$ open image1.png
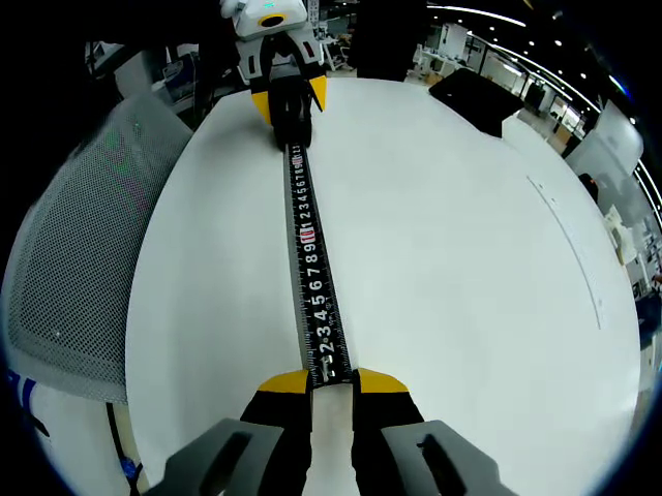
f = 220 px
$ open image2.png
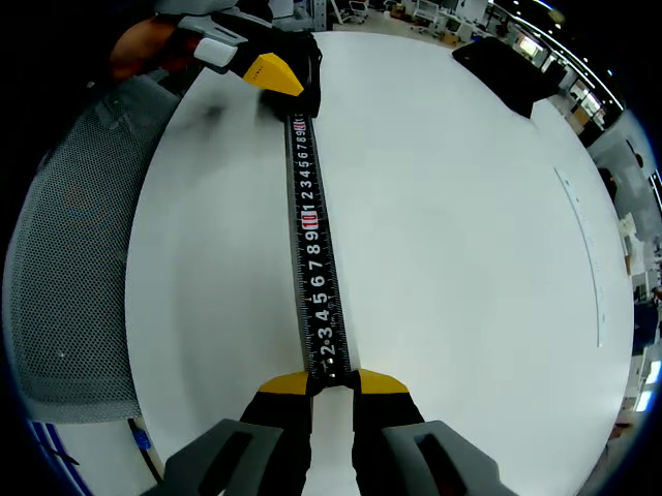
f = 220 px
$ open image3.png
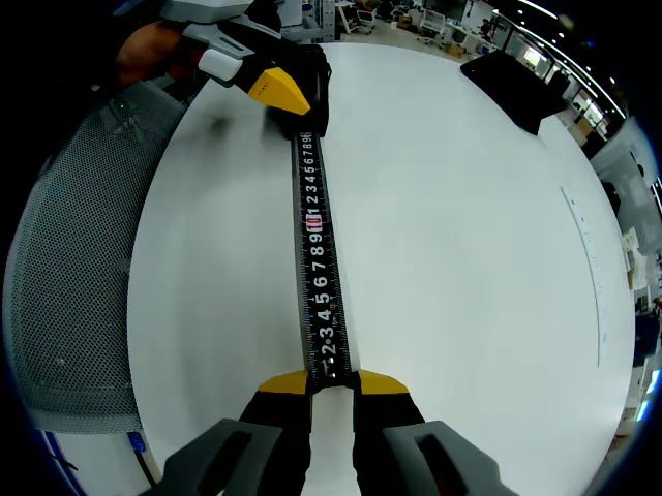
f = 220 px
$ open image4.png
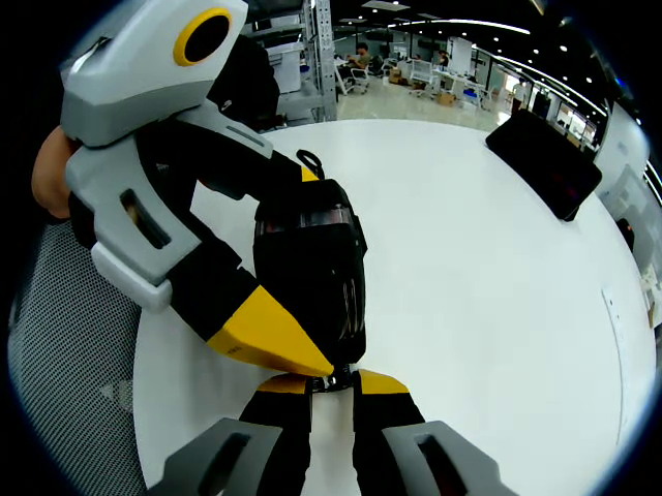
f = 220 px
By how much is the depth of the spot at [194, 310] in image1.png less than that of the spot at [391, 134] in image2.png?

3.2 cm

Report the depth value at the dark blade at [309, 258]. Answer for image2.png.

12.6 cm

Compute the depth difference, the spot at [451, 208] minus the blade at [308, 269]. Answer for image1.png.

4.4 cm

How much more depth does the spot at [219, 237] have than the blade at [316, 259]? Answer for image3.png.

2.7 cm

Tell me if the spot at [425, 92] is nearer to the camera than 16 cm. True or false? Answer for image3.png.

false

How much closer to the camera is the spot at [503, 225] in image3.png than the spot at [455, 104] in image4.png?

241.0 cm

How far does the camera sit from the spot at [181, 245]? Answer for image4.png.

6.2 cm

